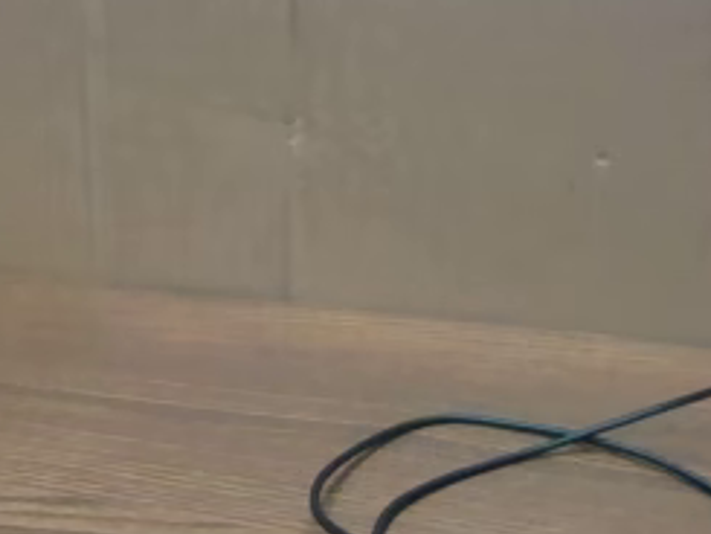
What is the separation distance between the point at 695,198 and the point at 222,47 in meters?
0.310

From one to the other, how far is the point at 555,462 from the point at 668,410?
3.68 inches

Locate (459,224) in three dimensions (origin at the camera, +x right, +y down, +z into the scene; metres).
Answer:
(0.067, -0.026, 0.624)

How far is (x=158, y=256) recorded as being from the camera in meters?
0.671

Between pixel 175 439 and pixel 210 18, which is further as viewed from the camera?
pixel 210 18

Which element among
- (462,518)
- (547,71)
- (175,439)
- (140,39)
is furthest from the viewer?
(140,39)

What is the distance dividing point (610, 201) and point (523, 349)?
0.106 metres

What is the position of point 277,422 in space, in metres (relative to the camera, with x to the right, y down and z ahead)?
(-0.043, 0.084, 0.504)

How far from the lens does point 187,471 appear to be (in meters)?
0.454

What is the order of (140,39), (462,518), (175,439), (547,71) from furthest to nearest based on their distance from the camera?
(140,39)
(547,71)
(175,439)
(462,518)

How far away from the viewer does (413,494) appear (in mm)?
441

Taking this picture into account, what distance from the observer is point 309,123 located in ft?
2.037

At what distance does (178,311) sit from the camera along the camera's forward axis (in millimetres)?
634

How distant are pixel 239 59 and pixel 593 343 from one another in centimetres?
29.1

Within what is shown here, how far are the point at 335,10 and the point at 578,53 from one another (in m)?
0.149

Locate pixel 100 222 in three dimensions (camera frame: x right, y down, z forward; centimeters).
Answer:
(-18.4, -3.2, 67.1)

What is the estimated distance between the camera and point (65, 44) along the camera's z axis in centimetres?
63.4

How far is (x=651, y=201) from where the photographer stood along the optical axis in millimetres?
598

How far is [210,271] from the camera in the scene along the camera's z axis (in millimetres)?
667

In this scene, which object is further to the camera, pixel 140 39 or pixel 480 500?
pixel 140 39

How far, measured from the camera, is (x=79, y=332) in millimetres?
598

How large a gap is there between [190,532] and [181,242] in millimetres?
293

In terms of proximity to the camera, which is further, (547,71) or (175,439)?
(547,71)
